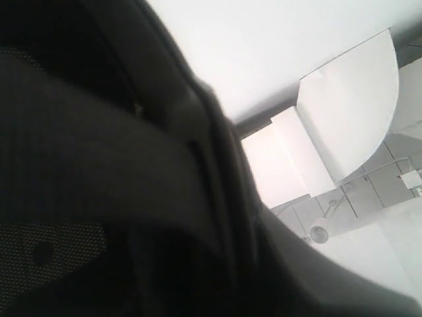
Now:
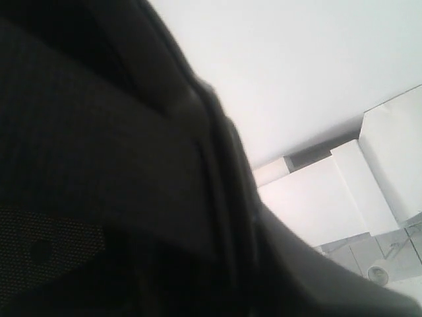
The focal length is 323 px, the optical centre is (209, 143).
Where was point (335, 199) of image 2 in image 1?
[277, 166]
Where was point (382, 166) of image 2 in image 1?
[318, 131]
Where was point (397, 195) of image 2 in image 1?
[333, 156]
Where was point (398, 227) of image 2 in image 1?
[335, 186]
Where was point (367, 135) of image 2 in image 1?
[304, 102]
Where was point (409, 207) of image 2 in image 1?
[344, 167]
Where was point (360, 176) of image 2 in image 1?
[299, 142]
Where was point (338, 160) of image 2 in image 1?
[278, 127]
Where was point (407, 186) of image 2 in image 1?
[342, 148]
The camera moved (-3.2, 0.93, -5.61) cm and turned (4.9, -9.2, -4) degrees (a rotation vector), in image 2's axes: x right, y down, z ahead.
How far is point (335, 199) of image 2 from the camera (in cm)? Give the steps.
Same point in image 1: (277, 166)
Lens distortion: small
With the camera's turn undone = (277, 166) rotated by (-4.9, 9.2, 4) degrees = (332, 203)
Shift in y = 203 - 199 = 4 px, too small to triangulate
Depth by eye ≈ 176.3 cm
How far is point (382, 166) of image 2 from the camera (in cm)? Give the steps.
Same point in image 1: (318, 131)
Lens distortion: small
With the camera's turn undone = (318, 131) rotated by (-4.9, 9.2, 4) degrees = (379, 169)
Shift in x = 379 - 382 = -3 px, too small to triangulate
Depth by eye ≈ 166.3 cm
